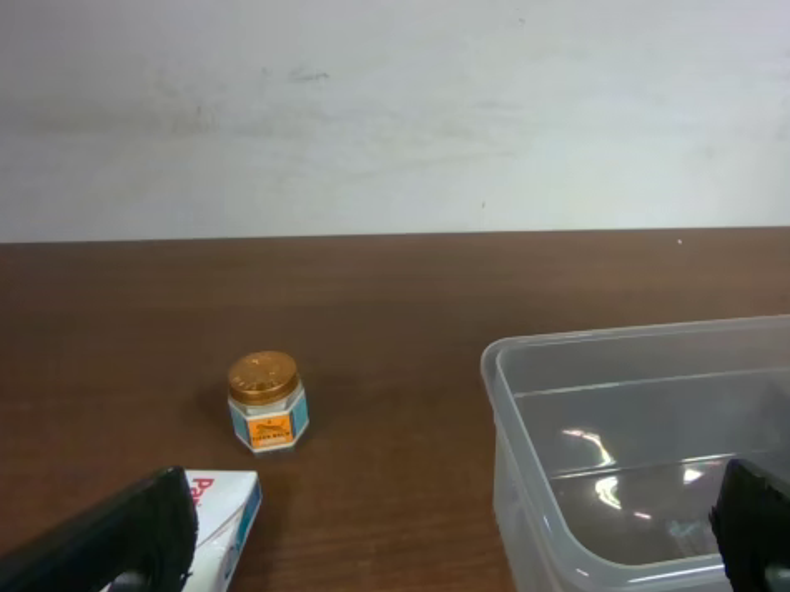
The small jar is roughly 4.2 centimetres across.
